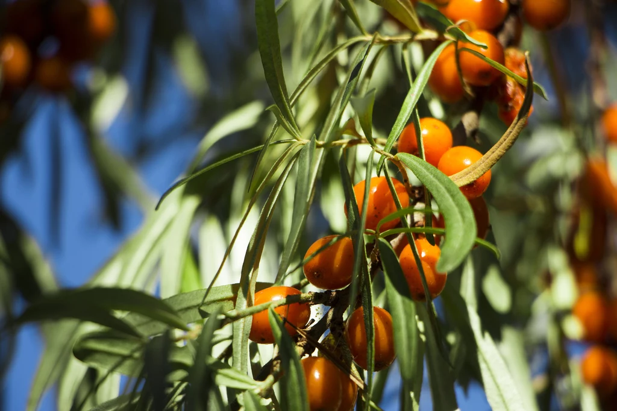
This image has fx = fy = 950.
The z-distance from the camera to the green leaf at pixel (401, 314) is 0.119 m.
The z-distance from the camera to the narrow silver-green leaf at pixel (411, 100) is 0.136 m.
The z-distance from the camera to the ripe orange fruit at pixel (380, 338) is 0.131 m.
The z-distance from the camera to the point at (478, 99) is 0.164 m.
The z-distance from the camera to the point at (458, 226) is 0.116 m.
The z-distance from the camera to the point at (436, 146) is 0.146 m.
